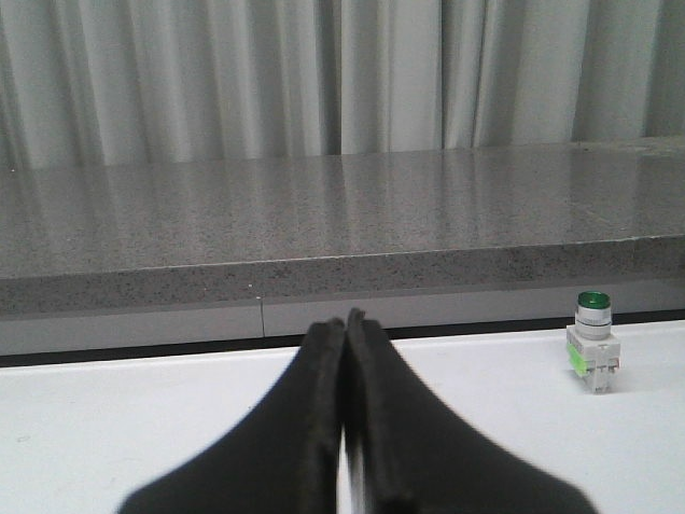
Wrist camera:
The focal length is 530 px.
which is deeper the surface at <425, 141> or the surface at <617, 426>
=> surface at <425, 141>
Pick the farther one: the surface at <648, 22> or the surface at <30, 322>.
=> surface at <648, 22>
From this vantage point, how far off is the surface at <456, 252> (centimetres)? Number only.
=> 51.8
What's the z-distance of the surface at <486, 376> from the camera (centimetres)? Number only.
=> 48.4
Estimate the camera's range to the surface at <629, 232>. Report lengths in centimetres. Number only.
=> 53.9
Please give distance of the surface at <486, 376> from the surface at <30, 322>. Report lengths in centimetres. Number only.
=> 44.0
